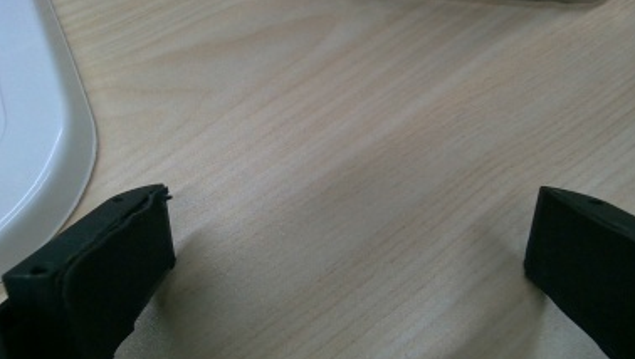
Compare the point at x=303, y=146 with the point at x=610, y=257: which one is closer to the camera?
Answer:
The point at x=610, y=257
Answer this for the image: the point at x=513, y=20 closer to the camera than the point at x=325, y=329? (Y/N)
Answer:
N
How far into the scene is the point at x=528, y=223, counting from the camera? Roughly is fine.
Answer:
About 101 millimetres
